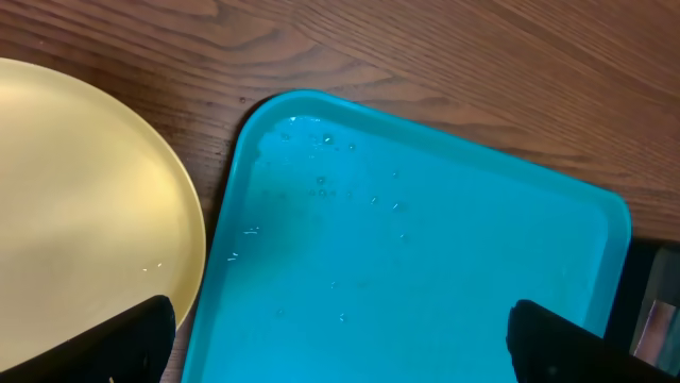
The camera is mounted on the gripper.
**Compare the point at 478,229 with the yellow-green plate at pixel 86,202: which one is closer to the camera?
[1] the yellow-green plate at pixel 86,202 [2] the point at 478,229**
[1] the yellow-green plate at pixel 86,202

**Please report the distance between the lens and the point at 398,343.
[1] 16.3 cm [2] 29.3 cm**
[2] 29.3 cm

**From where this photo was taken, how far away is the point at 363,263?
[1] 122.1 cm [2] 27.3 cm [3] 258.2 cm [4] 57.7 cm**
[2] 27.3 cm

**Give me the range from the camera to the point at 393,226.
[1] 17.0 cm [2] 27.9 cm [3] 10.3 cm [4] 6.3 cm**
[2] 27.9 cm

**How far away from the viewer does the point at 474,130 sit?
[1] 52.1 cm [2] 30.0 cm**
[2] 30.0 cm

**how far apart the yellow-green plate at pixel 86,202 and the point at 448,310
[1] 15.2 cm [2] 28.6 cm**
[2] 28.6 cm

